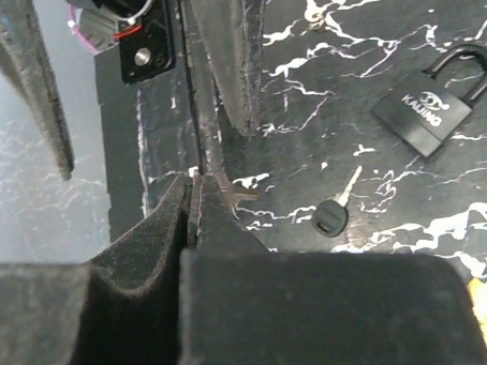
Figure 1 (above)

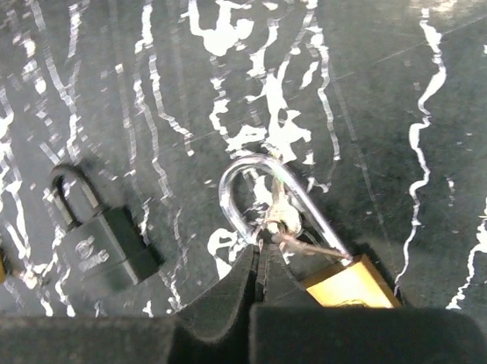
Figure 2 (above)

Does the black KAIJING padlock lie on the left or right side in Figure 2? left
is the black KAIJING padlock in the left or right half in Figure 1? right
